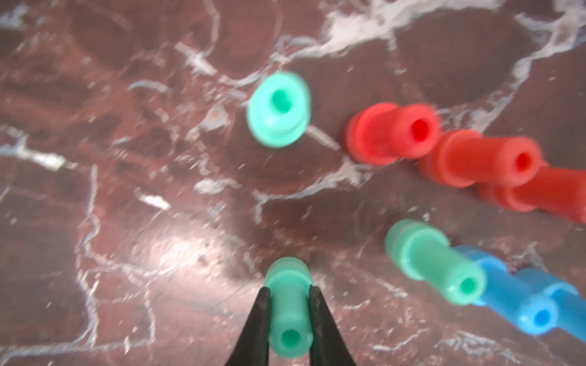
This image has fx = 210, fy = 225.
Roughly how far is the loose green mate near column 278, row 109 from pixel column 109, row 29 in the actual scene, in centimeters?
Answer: Roughly 9.1 cm.
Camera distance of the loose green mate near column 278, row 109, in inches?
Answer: Roughly 2.7 in.
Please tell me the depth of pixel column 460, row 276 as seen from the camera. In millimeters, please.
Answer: Roughly 83 mm.
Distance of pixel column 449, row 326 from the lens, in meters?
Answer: Roughly 0.130 m.
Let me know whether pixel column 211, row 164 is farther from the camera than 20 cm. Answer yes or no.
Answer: No.
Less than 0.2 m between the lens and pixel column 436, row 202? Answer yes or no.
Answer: Yes.
